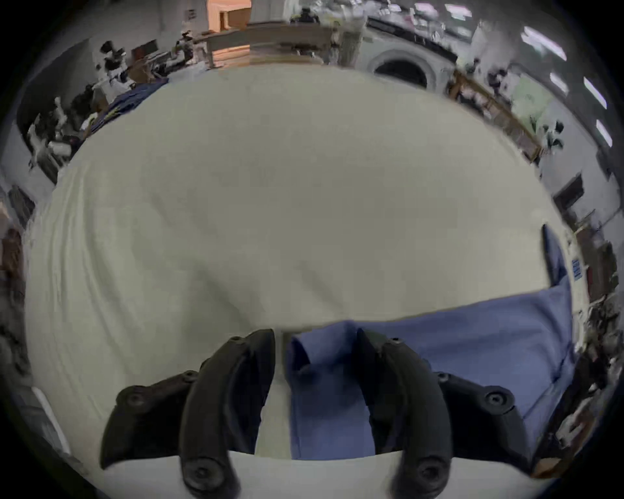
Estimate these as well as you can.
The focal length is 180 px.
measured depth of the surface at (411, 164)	17.0 cm
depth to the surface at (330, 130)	17.7 cm
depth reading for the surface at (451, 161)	17.7 cm
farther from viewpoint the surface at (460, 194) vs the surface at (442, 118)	the surface at (442, 118)
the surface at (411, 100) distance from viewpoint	24.0 cm
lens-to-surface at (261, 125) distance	17.8 cm
